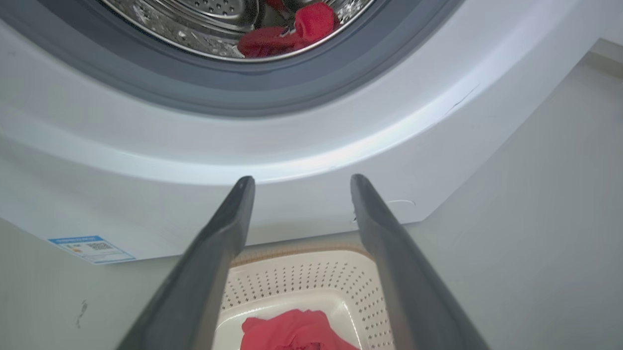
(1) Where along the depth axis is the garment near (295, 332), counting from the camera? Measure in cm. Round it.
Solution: Close to 31 cm.
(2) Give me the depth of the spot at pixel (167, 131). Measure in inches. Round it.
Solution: 9 in, roughly.
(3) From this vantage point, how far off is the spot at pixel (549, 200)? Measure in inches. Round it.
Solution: It's roughly 23 in from the lens.
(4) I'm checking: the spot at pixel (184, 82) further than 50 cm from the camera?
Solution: No.
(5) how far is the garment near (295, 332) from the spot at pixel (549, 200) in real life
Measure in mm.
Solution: It comes to 680 mm.
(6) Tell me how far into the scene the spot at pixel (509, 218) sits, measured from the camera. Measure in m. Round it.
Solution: The spot at pixel (509, 218) sits about 0.55 m away.
